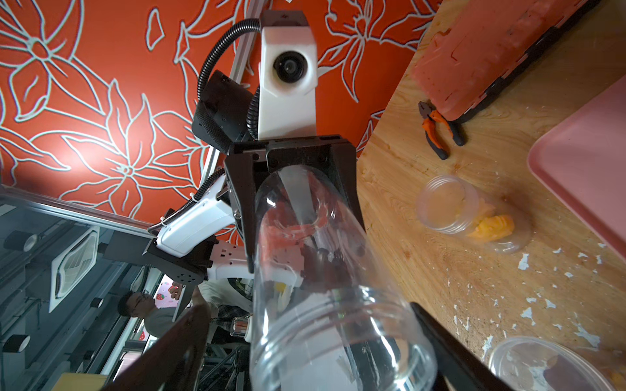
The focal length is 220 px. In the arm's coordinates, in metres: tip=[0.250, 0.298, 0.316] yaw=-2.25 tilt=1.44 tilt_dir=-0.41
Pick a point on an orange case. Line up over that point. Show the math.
Orange case: at (491, 50)
Where the gripper would land: (543, 364)
Error right in the image ≈ 0.140 m, after correcting for the viewing angle (in raw pixels, the point is left of the landing spot)
Error up in the image ≈ 0.342 m
Image right, in the arm's axes = (cos(yaw), sin(yaw)) = (cos(-2.25), sin(-2.25)) = (-0.628, -0.778)
Image up, in the arm's axes = (-sin(yaw), cos(yaw)) = (0.778, -0.628)
Move = error right × image right + error up × image up = 0.140 × (-0.628, -0.778) + 0.342 × (0.778, -0.628) = (0.178, -0.324) m
New position = tip + move = (0.250, 0.298) + (0.178, -0.324) = (0.428, -0.026) m
Distance to move = √(0.178² + (-0.324)²) = 0.370 m
Lined up already (within 0.02 m)? 0.370 ≥ 0.02, so no
